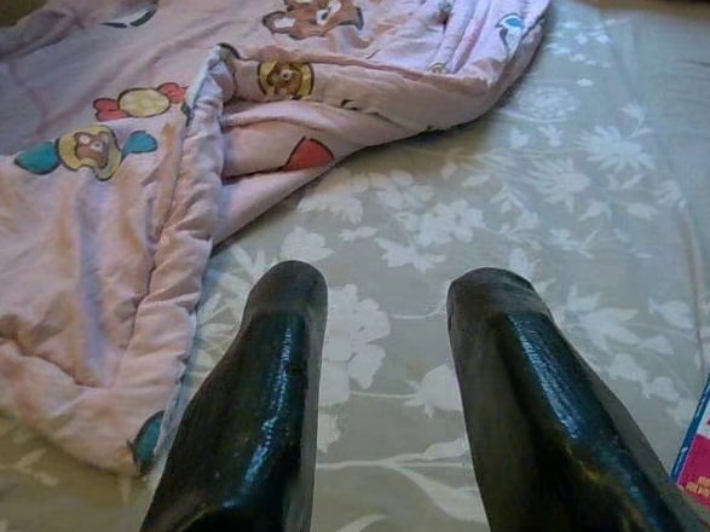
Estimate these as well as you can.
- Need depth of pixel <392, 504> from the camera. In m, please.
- Looks like 0.341m.
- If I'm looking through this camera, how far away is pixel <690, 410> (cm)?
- That's 38.3cm.
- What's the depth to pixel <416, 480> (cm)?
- 35.2cm, roughly.
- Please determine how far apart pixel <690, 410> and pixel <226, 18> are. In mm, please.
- Just about 790mm.
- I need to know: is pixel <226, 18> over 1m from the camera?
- no
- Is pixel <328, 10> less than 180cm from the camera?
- yes
